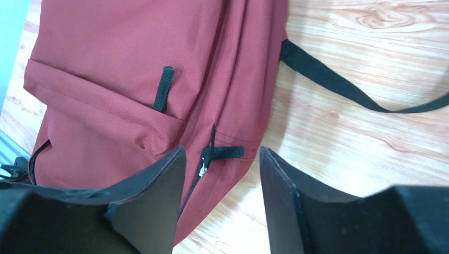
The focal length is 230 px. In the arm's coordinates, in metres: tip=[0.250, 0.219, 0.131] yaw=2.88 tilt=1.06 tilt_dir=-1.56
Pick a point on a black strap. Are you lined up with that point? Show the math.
Black strap: pixel (169, 71)
Spot straight below the gripper: (247, 152)
Error right in the picture ≈ -0.064 m
Error up in the picture ≈ 0.077 m
Picture right, in the arm's axes = (cos(yaw), sin(yaw)) = (cos(2.88), sin(2.88)) = (-0.966, 0.259)
Picture up, in the arm's axes = (-sin(yaw), cos(yaw)) = (-0.259, -0.966)
Move = error right × picture right + error up × picture up = -0.064 × (-0.966, 0.259) + 0.077 × (-0.259, -0.966) = (0.042, -0.091) m
Target = tip + move = (0.250, 0.219) + (0.042, -0.091) = (0.292, 0.128) m
Distance to move = √(0.042² + (-0.091)²) = 0.100 m
Lined up (within 0.02 m)? 0.100 ≥ 0.02, so no
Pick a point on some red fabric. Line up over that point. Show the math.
Red fabric: pixel (109, 41)
Spot straight below the gripper: (247, 152)
Error right in the picture ≈ -0.137 m
Error up in the picture ≈ 0.120 m
Picture right, in the arm's axes = (cos(yaw), sin(yaw)) = (cos(2.88), sin(2.88)) = (-0.966, 0.259)
Picture up, in the arm's axes = (-sin(yaw), cos(yaw)) = (-0.259, -0.966)
Move = error right × picture right + error up × picture up = -0.137 × (-0.966, 0.259) + 0.120 × (-0.259, -0.966) = (0.101, -0.151) m
Target = tip + move = (0.250, 0.219) + (0.101, -0.151) = (0.351, 0.068) m
Distance to move = √(0.101² + (-0.151)²) = 0.182 m
Lined up already (within 0.02 m)? 0.182 ≥ 0.02, so no
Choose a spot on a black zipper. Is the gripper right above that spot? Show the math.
Black zipper: pixel (47, 143)
Spot straight below the gripper: (247, 152)
Error right in the picture ≈ -0.304 m
Error up in the picture ≈ 0.015 m
Picture right, in the arm's axes = (cos(yaw), sin(yaw)) = (cos(2.88), sin(2.88)) = (-0.966, 0.259)
Picture up, in the arm's axes = (-sin(yaw), cos(yaw)) = (-0.259, -0.966)
Move = error right × picture right + error up × picture up = -0.304 × (-0.966, 0.259) + 0.015 × (-0.259, -0.966) = (0.290, -0.093) m
Target = tip + move = (0.250, 0.219) + (0.290, -0.093) = (0.540, 0.126) m
Distance to move = √(0.290² + (-0.093)²) = 0.305 m
Lined up (within 0.02 m)? 0.305 ≥ 0.02, so no
